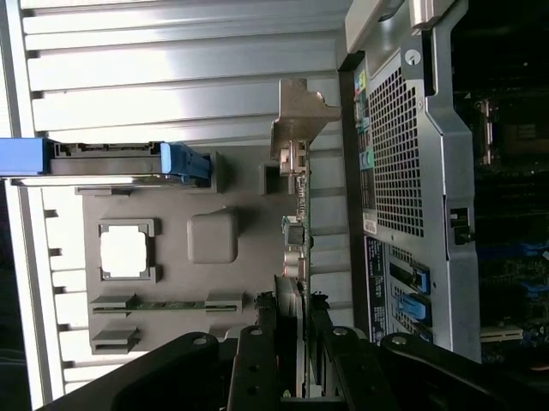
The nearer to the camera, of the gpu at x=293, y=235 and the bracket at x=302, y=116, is the bracket.
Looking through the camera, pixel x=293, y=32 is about 0.336 meters away.
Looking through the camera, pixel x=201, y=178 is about 0.276 meters away.
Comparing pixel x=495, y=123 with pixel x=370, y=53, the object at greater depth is pixel x=495, y=123.
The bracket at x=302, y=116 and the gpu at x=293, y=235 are 0.056 meters apart.
